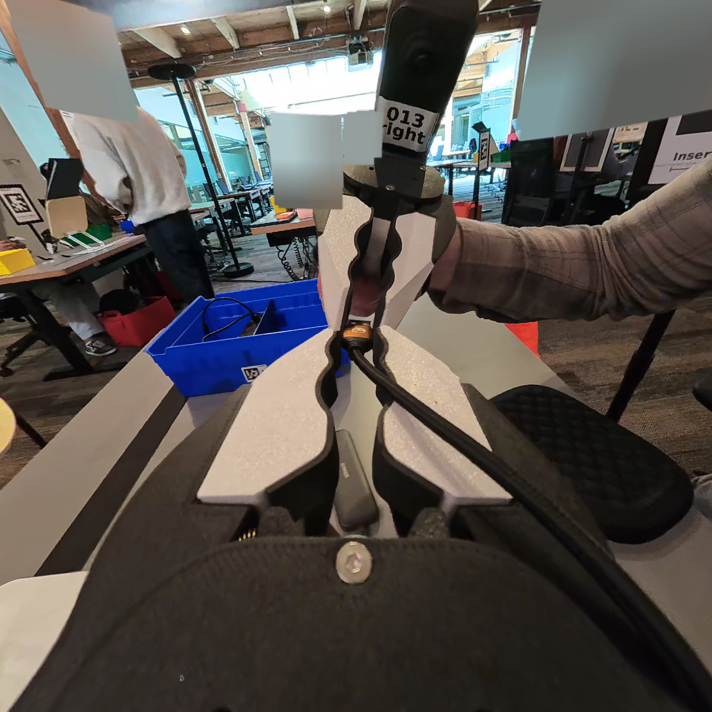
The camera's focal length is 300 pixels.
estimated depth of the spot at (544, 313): 348mm
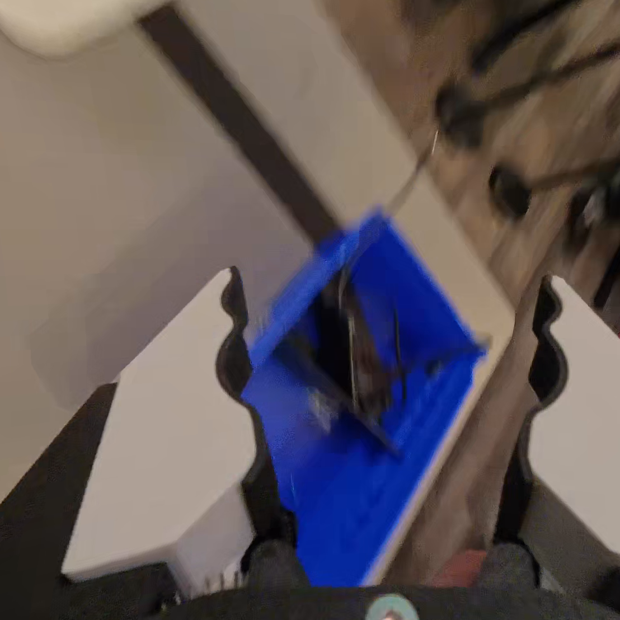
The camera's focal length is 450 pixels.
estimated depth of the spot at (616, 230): 2195mm
